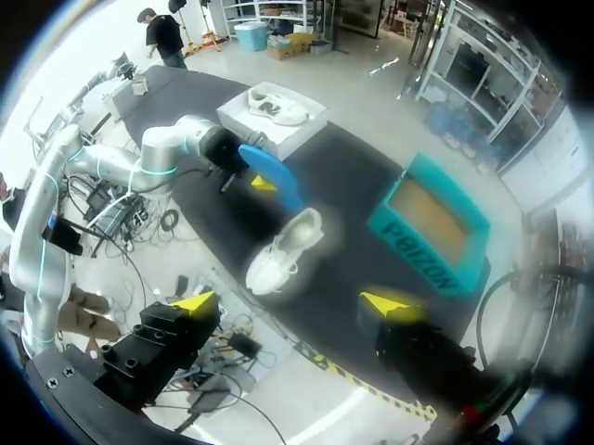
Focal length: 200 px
* **d_depth(pixel (383, 129), pixel (356, 247)) (centimeters):** 118
* **measured depth of pixel (124, 243) (centimeters):** 141
* **farther target (pixel (159, 84), pixel (286, 198)):** pixel (159, 84)
* **pixel (287, 375) camera range (centimeters):** 104
* **distance between pixel (356, 247) and pixel (287, 375) (centimeters):** 107
* **camera depth of pixel (168, 78) (centimeters):** 110
* **true distance pixel (124, 243) to pixel (168, 78) (centimeters):** 161
